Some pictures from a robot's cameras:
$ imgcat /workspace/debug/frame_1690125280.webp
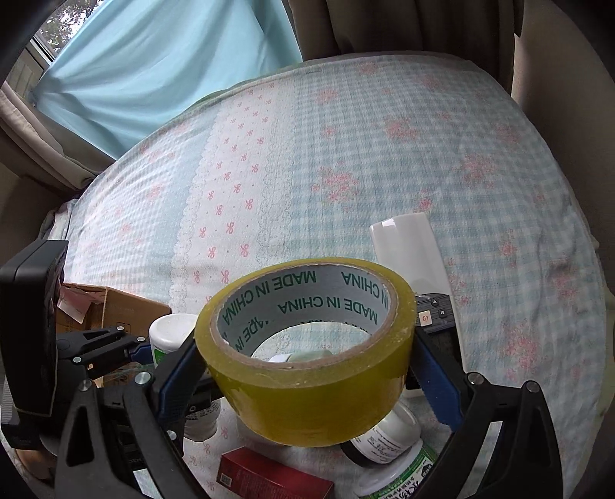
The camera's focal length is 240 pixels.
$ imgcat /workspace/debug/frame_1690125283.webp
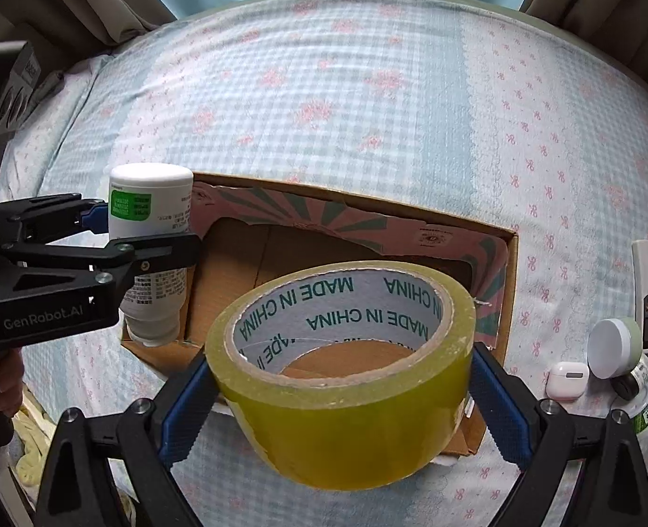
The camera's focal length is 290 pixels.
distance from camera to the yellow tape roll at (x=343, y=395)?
about 7 centimeters

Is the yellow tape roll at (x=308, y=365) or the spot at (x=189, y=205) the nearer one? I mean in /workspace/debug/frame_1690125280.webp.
the yellow tape roll at (x=308, y=365)

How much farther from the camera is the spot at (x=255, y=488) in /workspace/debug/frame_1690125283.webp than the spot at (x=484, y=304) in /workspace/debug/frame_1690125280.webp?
9 centimeters

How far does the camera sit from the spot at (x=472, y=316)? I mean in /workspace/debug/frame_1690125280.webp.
about 17 centimeters

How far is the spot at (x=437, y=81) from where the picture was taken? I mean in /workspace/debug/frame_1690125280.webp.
about 28 centimeters

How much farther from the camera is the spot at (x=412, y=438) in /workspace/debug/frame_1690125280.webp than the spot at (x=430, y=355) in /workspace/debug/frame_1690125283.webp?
4 centimeters

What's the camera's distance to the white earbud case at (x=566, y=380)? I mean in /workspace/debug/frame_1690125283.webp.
about 21 centimeters

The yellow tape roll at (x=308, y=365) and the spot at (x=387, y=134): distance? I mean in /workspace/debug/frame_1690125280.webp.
about 30 centimeters

